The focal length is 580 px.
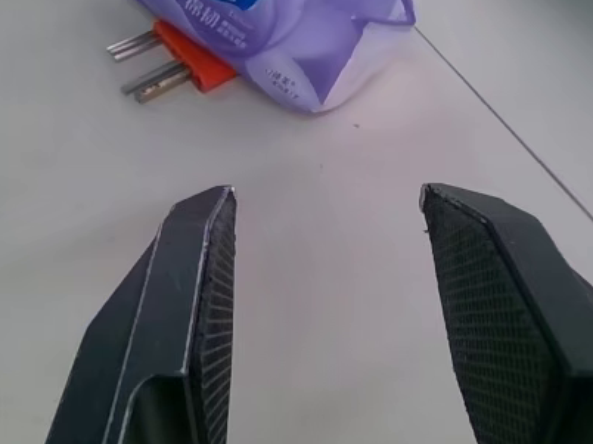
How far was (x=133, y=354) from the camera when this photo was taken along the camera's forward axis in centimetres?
6.2

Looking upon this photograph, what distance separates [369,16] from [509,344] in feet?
0.72

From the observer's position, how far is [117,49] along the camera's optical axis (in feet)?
0.89

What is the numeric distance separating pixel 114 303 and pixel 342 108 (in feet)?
0.80

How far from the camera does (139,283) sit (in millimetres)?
70

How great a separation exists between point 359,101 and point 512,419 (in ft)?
0.82

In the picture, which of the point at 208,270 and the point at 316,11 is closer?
the point at 208,270

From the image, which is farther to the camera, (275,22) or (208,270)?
(275,22)

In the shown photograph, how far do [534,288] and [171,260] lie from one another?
4.3cm

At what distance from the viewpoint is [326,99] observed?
0.891 ft

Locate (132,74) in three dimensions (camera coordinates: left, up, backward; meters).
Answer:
(0.078, 0.070, -0.268)

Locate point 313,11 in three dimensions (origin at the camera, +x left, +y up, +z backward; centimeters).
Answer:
(-0.8, 9.3, -25.2)

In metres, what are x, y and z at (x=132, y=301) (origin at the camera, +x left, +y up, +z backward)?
(0.019, -0.009, -0.068)

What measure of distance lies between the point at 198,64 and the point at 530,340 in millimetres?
232

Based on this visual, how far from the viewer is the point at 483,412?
8.0cm

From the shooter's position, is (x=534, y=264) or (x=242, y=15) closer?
(x=534, y=264)

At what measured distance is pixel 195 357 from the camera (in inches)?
2.45

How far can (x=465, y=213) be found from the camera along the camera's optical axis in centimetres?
8.4

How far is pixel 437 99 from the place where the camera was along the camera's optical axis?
32.5cm

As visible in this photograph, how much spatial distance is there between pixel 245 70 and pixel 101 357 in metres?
0.22

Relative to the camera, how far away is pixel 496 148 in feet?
1.05
